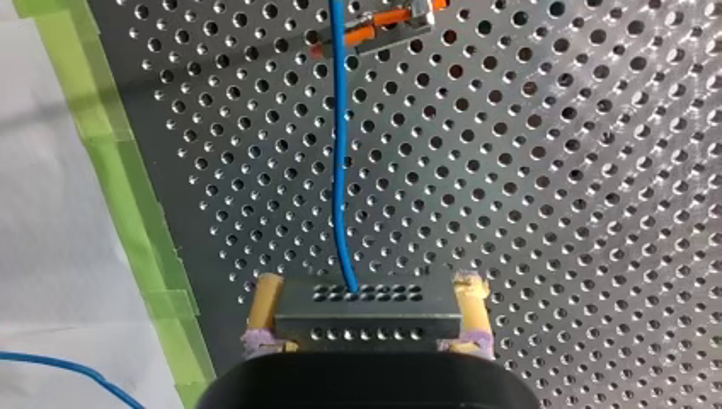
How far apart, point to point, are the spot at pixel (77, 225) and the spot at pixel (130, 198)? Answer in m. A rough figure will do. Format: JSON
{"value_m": 0.05}
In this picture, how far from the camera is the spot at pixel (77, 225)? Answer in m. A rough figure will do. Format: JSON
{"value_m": 0.39}
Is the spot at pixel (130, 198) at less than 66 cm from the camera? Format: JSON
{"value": true}
